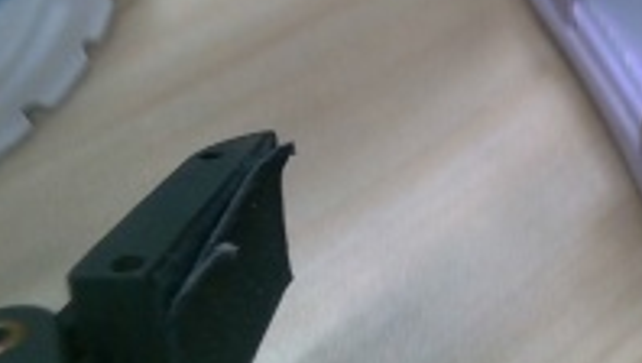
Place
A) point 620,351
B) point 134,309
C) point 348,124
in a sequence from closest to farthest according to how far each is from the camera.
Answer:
point 134,309 → point 620,351 → point 348,124

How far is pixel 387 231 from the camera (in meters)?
0.15

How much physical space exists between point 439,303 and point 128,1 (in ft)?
0.36

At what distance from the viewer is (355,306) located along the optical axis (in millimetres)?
147

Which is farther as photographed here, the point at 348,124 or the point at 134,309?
the point at 348,124

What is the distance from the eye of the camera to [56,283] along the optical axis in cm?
15.2

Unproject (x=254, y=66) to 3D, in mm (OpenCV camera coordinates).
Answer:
(-15, -28, 176)

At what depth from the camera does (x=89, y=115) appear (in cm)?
17.1

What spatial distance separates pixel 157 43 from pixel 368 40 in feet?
0.17

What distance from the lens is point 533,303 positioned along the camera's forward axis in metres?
0.14

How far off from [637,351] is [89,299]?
0.11m

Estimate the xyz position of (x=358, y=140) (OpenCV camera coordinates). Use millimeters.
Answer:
(9, -10, 166)

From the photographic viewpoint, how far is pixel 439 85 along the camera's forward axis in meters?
0.17

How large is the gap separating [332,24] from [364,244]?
62 millimetres

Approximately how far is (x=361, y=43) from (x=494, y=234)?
6.1cm

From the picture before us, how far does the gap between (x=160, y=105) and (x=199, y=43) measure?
0.02m

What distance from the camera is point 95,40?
0.586 ft

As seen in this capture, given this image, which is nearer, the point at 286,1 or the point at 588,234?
the point at 588,234

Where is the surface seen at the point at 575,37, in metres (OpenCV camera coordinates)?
(0.063, -0.036, 0.166)

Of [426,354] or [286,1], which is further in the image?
[286,1]

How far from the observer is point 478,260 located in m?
0.15

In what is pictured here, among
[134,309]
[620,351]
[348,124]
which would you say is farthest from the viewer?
[348,124]

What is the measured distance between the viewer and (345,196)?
0.522 feet
